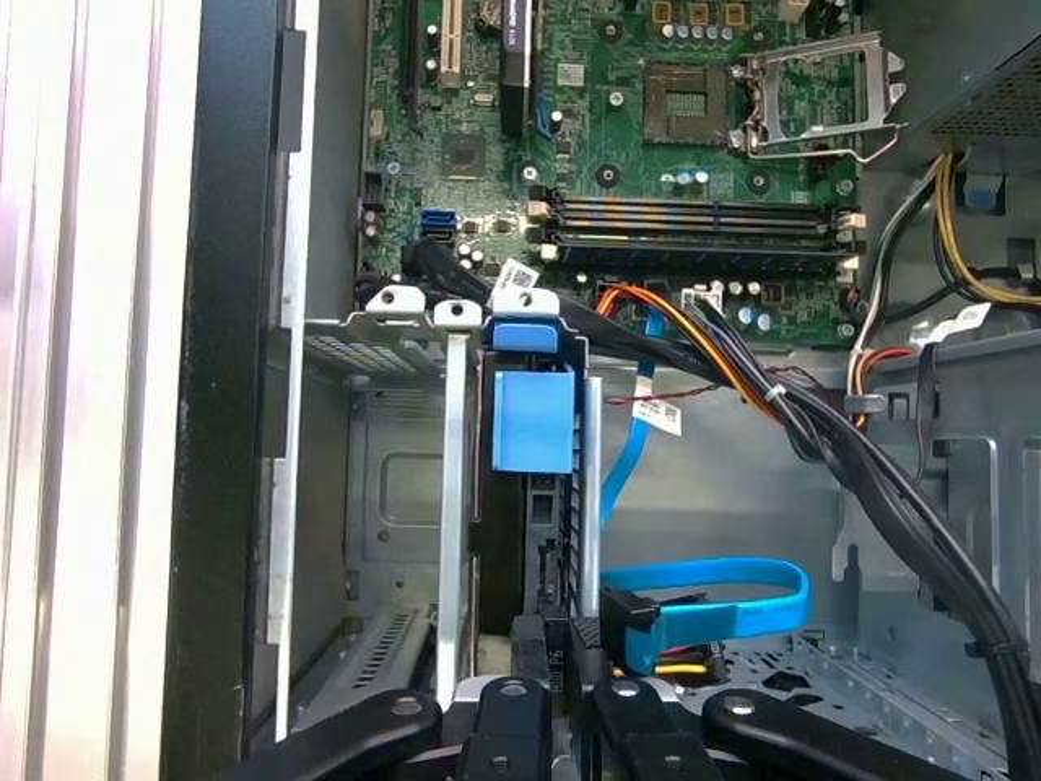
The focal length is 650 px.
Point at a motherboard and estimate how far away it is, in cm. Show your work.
Pixel: (561, 137)
Edges: (365, 174), (856, 174)
Size in the image = 856 - 365 = 491 px
Real size ≈ 24.2 cm
Distance = focal length * real size / size in the image = 650 * 24.2 / 491 = 32.0 cm
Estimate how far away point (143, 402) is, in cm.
32.3
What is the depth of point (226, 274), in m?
0.15
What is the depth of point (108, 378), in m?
0.32
